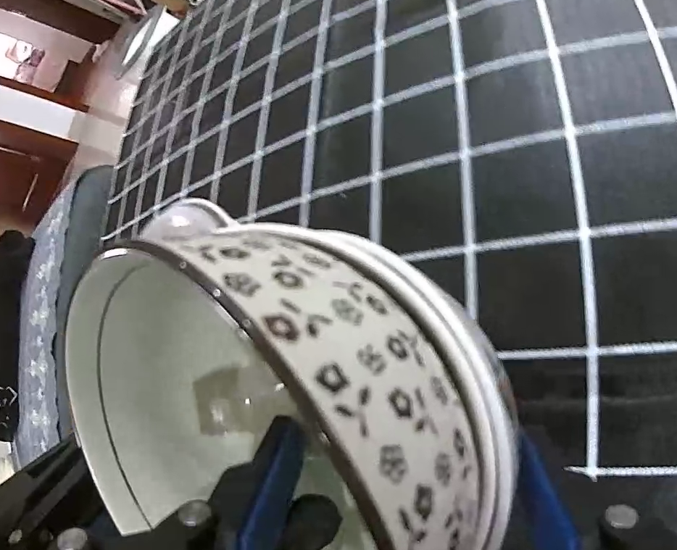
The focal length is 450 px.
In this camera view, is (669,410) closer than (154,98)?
Yes

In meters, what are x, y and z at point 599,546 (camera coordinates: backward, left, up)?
(-0.057, -0.044, -0.047)

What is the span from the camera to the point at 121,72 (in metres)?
1.487

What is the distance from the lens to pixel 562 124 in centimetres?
16.5

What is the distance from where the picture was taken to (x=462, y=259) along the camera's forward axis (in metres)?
0.185

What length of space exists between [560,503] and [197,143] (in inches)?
14.86

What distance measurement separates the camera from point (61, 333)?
2.114 ft

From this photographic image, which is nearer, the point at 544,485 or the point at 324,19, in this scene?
the point at 544,485

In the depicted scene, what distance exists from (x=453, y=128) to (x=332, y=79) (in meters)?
0.104

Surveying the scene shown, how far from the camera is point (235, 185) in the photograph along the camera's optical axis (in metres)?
0.310

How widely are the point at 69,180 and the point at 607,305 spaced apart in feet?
10.037

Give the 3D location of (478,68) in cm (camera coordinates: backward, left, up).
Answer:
(-19.8, -6.6, 10.5)

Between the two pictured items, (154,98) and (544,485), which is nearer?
(544,485)

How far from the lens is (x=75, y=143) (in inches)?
98.76

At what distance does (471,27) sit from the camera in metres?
0.205

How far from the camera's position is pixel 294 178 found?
0.877ft

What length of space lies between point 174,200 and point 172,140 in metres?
0.076

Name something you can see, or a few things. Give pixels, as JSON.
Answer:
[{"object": "inner patterned bowl", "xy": [377, 387]}]
